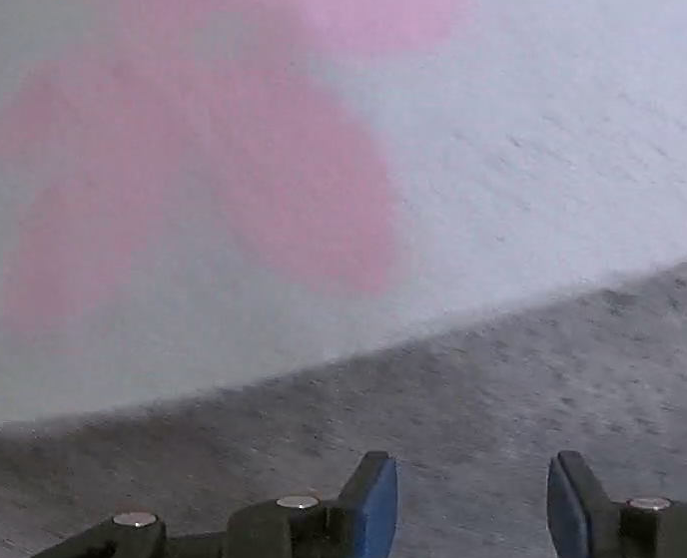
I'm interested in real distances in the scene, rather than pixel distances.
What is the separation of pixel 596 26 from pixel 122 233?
24.1cm

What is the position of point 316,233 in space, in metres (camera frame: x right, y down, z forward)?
(-0.011, -0.018, 0.283)

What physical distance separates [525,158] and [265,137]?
11.2cm

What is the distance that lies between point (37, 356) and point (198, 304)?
2.68 inches

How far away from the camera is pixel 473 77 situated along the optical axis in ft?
1.045

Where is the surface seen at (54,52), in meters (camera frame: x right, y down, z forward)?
(-0.163, -0.123, 0.370)

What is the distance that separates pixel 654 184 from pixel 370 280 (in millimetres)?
121

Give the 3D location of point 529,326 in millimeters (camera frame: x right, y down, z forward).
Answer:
(63, 16, 242)

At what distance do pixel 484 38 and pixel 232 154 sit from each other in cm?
13.1

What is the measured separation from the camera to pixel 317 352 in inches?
10.03

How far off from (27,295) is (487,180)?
0.638 ft

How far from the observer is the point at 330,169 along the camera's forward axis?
0.300 metres

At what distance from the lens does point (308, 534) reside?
0.102 meters

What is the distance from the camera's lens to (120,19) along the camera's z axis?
0.378m

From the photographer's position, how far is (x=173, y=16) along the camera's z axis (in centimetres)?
37.2

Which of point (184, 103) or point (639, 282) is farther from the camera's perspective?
point (184, 103)

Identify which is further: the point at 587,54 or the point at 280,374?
the point at 587,54

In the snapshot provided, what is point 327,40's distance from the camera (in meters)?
0.345

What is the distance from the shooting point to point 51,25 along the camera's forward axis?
38.5 centimetres

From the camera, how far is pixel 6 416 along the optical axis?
0.253 m
